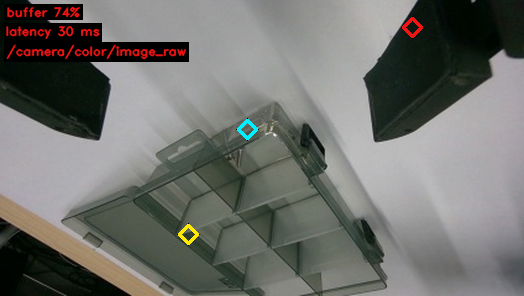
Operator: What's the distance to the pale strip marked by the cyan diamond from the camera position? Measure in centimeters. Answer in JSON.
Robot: {"estimate_cm": 17.5}
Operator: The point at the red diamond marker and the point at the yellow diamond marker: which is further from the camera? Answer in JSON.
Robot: {"estimate": "point at the yellow diamond marker"}
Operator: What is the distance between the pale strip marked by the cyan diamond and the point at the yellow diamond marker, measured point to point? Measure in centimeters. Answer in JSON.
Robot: {"estimate_cm": 12.4}
